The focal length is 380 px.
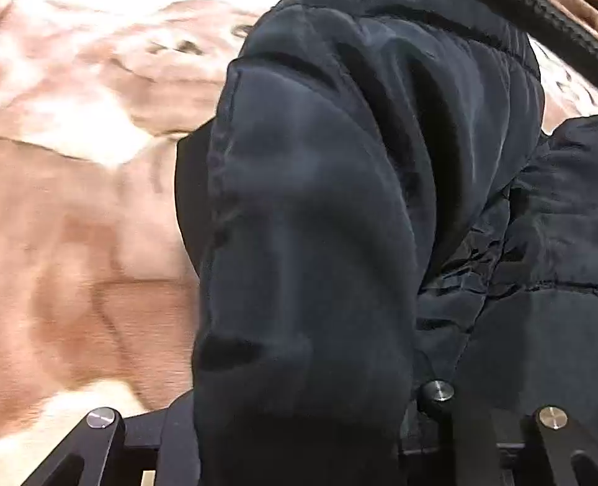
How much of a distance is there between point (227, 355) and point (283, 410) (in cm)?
1.3

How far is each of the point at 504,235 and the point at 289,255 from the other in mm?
113

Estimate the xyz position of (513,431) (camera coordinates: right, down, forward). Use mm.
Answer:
(40, 37, 60)

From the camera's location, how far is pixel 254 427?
57 mm

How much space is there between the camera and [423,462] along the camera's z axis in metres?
0.062

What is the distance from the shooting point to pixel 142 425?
2.77 inches

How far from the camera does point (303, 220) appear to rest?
6.5cm

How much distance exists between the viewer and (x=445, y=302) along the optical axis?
0.427 ft

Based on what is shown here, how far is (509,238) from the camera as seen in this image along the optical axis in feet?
0.454

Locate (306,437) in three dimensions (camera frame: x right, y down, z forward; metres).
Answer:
(0.001, 0.032, 0.058)

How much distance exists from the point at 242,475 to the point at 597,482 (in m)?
0.061

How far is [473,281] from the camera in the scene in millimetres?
131

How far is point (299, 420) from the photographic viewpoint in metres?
0.058

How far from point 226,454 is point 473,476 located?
4.0 centimetres
